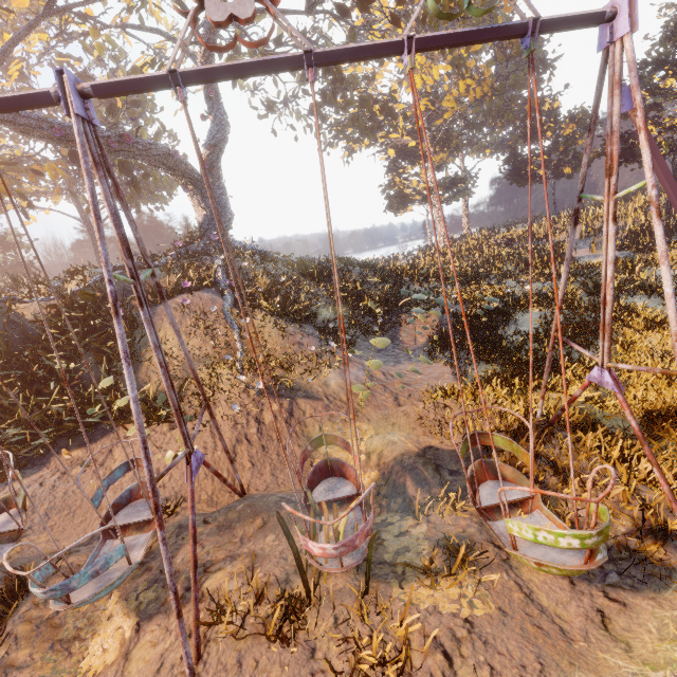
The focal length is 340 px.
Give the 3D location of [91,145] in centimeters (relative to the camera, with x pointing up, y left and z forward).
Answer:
(204, 261, 358)

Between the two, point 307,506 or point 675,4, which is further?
point 675,4

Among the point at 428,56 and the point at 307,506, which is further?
the point at 428,56

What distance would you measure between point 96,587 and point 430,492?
203 inches

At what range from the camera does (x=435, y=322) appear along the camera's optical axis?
14.8 meters

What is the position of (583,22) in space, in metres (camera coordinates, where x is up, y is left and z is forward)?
(3.52, -2.73, 3.77)

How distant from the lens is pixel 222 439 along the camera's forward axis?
5.90 metres

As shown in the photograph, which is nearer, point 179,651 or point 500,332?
point 179,651

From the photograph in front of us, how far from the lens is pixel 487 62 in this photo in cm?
3194

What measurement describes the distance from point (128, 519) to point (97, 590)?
1.50m

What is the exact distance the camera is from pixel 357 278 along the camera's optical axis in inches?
673

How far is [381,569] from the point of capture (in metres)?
4.70

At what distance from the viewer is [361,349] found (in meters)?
12.9

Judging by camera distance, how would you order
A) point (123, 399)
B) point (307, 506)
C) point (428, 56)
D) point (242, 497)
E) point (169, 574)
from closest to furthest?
point (169, 574), point (307, 506), point (242, 497), point (123, 399), point (428, 56)

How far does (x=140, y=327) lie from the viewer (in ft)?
37.3

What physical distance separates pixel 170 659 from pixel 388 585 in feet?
8.81

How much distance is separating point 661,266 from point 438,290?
1556cm

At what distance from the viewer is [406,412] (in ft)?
28.1

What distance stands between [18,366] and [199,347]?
524cm

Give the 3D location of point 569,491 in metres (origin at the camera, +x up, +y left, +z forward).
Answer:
(-2.22, -3.35, 4.91)

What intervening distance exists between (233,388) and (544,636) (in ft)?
25.6

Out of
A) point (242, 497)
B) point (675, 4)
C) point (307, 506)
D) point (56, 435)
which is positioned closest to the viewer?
point (307, 506)

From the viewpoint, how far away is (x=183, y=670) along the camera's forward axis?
374 centimetres
